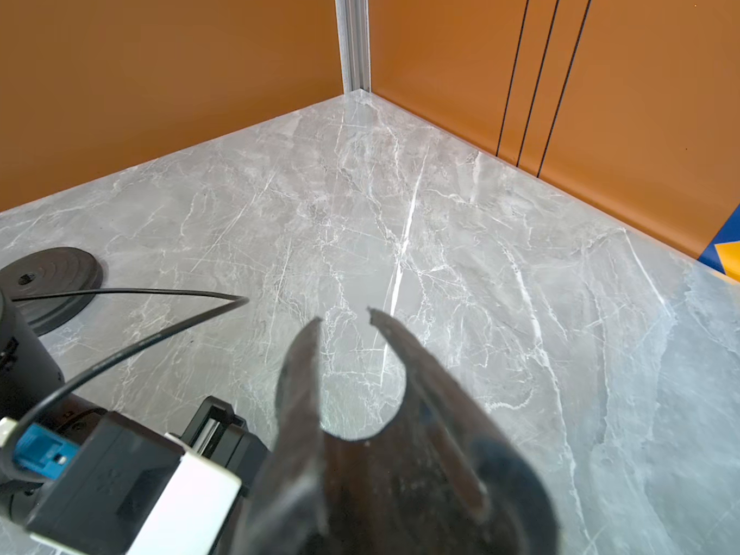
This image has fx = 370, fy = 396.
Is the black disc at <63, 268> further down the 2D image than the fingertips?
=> No
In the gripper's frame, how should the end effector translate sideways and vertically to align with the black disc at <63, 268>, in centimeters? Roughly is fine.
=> Left: 32 cm / down: 6 cm
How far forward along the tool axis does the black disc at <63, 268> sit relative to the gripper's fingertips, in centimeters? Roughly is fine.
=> About 28 cm
